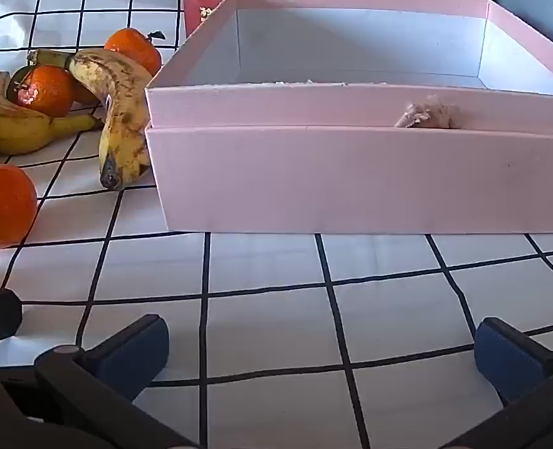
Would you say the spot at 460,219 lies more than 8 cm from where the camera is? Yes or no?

yes

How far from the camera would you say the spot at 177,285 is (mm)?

Close to 182 mm.

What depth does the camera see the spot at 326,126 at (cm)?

About 16.8 cm.

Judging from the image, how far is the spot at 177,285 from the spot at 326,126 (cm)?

My estimate is 8.4 cm.

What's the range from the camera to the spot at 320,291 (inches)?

The spot at 320,291 sits about 6.9 in away.

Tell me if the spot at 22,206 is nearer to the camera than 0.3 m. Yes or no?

yes

